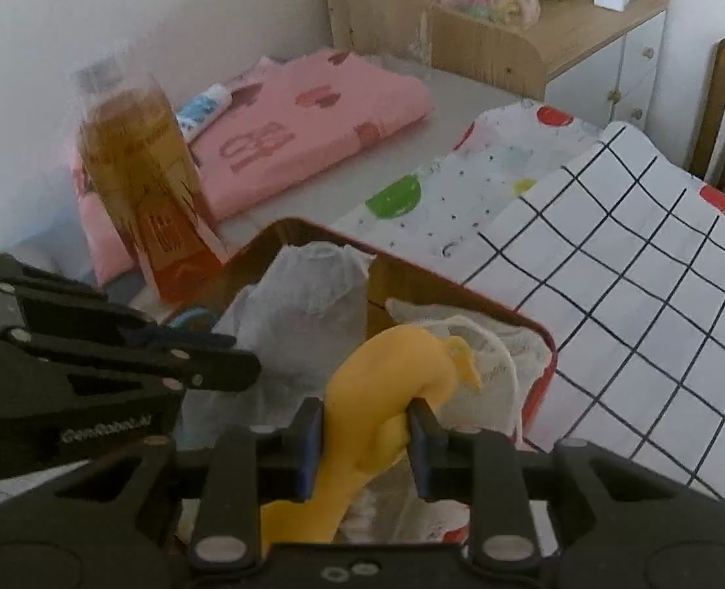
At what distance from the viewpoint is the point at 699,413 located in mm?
236

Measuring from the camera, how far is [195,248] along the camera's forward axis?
12.31 inches

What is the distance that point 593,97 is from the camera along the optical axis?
59.7 centimetres

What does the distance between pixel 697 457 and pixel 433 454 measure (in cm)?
22.3

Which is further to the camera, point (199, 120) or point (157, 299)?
point (199, 120)

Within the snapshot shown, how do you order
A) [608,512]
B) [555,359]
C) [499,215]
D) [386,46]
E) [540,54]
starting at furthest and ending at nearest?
[386,46] > [540,54] > [499,215] > [555,359] > [608,512]

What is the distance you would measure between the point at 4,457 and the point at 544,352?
202 millimetres

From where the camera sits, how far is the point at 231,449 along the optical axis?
8.6 cm

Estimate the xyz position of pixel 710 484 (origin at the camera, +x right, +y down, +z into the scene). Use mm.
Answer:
(196, 107, 208)

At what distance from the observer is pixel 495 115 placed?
1.392 feet

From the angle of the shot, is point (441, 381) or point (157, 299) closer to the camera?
point (441, 381)

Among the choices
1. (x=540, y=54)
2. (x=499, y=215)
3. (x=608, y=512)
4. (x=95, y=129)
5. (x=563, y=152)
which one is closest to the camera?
(x=608, y=512)

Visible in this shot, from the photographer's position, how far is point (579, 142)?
1.365 ft

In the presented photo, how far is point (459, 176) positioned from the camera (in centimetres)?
39.7

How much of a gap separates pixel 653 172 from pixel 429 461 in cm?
37.0

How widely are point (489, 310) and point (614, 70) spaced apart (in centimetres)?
61.9

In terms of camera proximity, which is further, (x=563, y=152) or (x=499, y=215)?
(x=563, y=152)

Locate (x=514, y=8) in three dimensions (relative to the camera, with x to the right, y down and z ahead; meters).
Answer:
(0.198, -0.374, 0.536)

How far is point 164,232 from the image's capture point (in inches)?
11.53

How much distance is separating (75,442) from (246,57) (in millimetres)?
609

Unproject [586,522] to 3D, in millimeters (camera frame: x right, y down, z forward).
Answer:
(35, 35, 64)

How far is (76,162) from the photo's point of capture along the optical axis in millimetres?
462

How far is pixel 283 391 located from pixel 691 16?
40.89 inches
